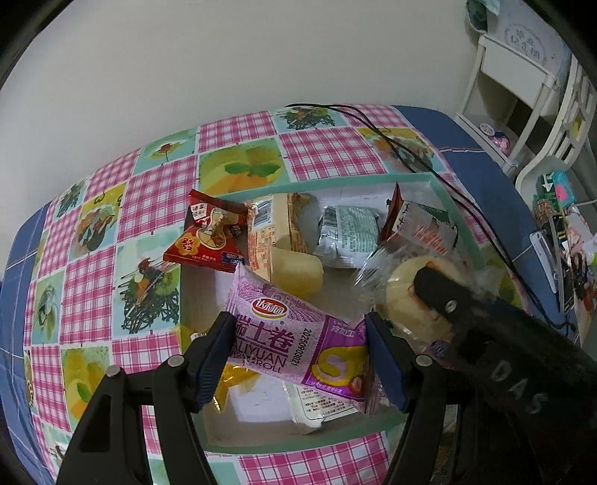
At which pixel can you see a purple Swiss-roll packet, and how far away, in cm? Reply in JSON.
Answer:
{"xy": [295, 343], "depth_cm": 10.2}

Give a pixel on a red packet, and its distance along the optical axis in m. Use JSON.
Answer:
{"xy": [209, 239], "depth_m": 0.178}

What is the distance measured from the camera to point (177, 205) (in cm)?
25.0

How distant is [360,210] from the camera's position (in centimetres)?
21.3

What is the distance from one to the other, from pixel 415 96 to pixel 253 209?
1.603 feet

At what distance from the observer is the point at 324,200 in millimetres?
246

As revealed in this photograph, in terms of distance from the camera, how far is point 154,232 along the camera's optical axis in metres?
0.236

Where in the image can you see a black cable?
[389,140]

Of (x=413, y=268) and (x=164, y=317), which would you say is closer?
(x=413, y=268)

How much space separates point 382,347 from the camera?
3.43 inches

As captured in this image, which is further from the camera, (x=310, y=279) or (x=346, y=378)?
(x=310, y=279)

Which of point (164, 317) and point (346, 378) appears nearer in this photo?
point (346, 378)

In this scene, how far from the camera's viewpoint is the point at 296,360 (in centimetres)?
10.0

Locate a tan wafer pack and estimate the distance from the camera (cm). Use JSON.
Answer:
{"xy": [272, 231], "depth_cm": 18.9}

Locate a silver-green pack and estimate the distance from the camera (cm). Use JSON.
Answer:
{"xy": [347, 231], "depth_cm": 18.9}

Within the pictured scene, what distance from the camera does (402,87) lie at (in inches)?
14.36

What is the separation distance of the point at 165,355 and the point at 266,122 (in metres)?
0.353

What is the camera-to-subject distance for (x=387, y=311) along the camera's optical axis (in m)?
0.133

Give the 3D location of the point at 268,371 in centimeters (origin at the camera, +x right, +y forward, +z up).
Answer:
(-1.4, 10.2, -5.6)

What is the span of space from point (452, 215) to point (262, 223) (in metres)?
0.215

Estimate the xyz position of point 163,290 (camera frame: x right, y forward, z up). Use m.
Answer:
(-0.138, 0.205, -0.035)

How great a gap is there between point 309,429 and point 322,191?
0.228 meters

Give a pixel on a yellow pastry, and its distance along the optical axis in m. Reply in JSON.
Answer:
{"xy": [295, 272], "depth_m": 0.160}
